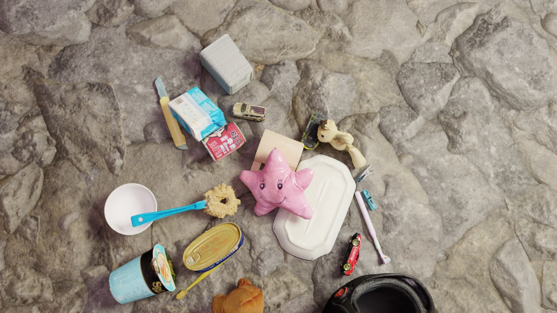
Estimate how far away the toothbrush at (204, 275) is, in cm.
95.1
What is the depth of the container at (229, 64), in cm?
101.9
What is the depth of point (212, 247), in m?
0.92
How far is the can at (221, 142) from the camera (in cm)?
98.9
